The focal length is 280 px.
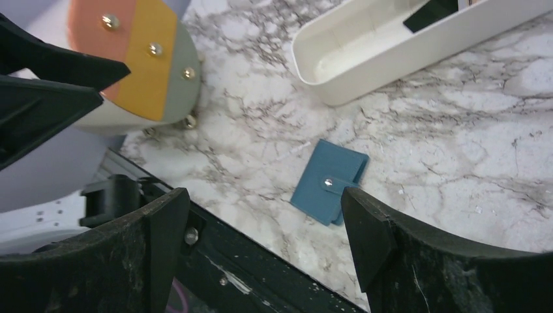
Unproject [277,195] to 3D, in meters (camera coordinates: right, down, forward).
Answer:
(-0.002, 0.058, 0.439)

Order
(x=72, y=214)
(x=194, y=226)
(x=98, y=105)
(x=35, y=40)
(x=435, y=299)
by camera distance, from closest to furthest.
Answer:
(x=435, y=299) → (x=98, y=105) → (x=35, y=40) → (x=72, y=214) → (x=194, y=226)

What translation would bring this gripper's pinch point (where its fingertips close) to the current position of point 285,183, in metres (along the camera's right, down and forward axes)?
(0.018, 0.020, 0.288)

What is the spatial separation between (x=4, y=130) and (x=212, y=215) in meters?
0.331

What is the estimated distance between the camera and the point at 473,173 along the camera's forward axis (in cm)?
32.3

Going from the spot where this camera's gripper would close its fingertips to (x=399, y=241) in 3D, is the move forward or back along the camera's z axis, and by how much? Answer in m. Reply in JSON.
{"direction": "back", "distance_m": 0.065}

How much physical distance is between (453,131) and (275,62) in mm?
310

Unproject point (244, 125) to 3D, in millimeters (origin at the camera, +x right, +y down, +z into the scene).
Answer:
(-60, -59, 507)

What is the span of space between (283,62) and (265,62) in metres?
0.038

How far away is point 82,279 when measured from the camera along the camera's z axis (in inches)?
2.64

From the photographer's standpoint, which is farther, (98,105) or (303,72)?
(303,72)

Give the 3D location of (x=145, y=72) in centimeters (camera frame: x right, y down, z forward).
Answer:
(-21.6, -14.0, 45.8)

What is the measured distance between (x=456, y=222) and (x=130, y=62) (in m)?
0.500

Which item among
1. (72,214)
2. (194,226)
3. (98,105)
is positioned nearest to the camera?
(98,105)

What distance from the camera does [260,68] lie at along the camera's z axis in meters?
0.525

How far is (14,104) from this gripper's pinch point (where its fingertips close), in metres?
0.183

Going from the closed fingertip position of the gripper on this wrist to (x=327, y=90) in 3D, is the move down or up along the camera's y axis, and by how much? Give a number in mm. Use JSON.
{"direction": "up", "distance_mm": 108}

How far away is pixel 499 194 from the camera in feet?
1.004

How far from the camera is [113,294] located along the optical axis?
0.262 feet

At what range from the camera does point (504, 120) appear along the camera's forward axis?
0.321 metres

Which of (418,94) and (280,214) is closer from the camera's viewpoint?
(418,94)

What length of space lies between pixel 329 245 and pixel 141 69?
0.396 meters

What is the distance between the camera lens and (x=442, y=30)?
1.025ft

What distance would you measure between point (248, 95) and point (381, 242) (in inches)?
18.02

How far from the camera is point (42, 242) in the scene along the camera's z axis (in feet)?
1.413

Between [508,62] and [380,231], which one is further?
[508,62]

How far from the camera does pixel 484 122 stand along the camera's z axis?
0.330 metres
